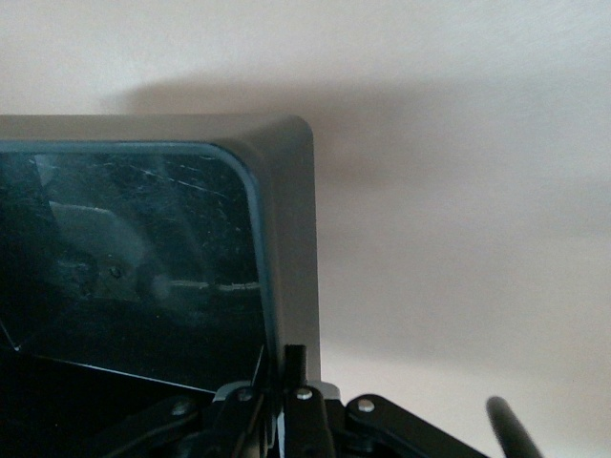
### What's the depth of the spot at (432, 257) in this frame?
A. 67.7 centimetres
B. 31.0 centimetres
B

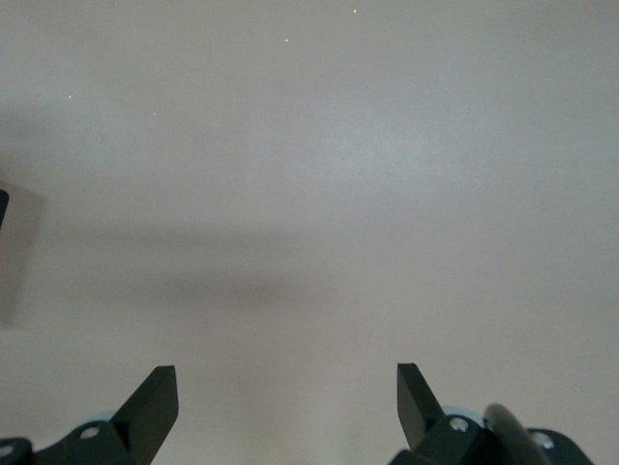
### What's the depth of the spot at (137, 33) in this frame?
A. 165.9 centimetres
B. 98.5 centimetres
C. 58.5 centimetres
C

